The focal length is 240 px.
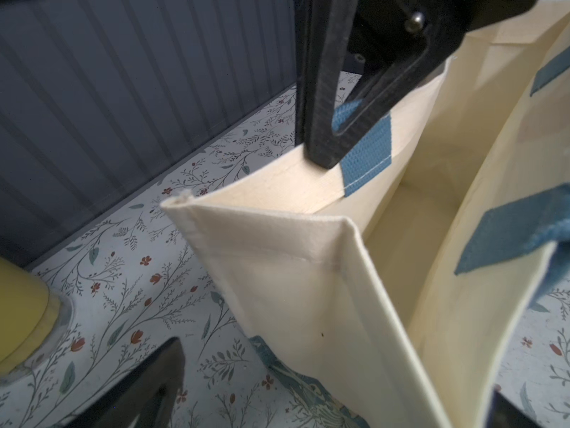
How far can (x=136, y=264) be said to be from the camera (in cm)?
38.4

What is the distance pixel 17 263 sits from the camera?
0.42 meters

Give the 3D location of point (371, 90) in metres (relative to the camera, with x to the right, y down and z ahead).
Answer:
(0.039, -0.051, 0.104)

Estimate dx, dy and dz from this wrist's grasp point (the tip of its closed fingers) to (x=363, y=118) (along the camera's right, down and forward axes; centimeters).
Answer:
(2.7, -8.8, 0.4)

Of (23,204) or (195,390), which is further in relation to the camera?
(23,204)

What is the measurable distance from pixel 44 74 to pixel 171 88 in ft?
0.60

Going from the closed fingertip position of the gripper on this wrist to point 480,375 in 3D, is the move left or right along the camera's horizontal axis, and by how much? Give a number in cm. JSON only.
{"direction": "right", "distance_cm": 3.9}

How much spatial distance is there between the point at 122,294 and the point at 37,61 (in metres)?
0.32

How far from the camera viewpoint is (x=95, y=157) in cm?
44.7

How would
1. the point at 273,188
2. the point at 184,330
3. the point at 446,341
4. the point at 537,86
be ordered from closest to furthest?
the point at 446,341 → the point at 273,188 → the point at 537,86 → the point at 184,330

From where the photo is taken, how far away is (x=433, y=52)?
0.09 meters

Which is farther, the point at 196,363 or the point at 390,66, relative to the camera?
the point at 196,363

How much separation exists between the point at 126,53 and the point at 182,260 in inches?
13.34

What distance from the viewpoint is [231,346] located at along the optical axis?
11.42 inches

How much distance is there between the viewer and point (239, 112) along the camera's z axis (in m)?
0.64

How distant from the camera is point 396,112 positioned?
11.2cm

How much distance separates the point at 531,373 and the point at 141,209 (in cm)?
58.2

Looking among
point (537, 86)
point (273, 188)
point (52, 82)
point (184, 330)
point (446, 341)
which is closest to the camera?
point (446, 341)

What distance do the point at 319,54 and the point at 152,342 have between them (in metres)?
0.35

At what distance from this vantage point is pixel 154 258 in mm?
386

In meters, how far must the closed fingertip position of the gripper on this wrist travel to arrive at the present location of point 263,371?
0.21

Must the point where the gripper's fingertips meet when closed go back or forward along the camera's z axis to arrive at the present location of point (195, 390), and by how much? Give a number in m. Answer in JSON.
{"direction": "forward", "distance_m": 0.173}

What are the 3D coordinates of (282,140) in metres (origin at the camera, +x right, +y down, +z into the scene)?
(-0.003, -0.154, 0.539)

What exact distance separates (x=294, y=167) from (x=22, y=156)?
48.1cm

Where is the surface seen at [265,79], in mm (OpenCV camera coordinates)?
(-51, -347, 665)

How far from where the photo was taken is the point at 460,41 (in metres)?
0.09

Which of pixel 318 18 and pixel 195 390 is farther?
pixel 195 390
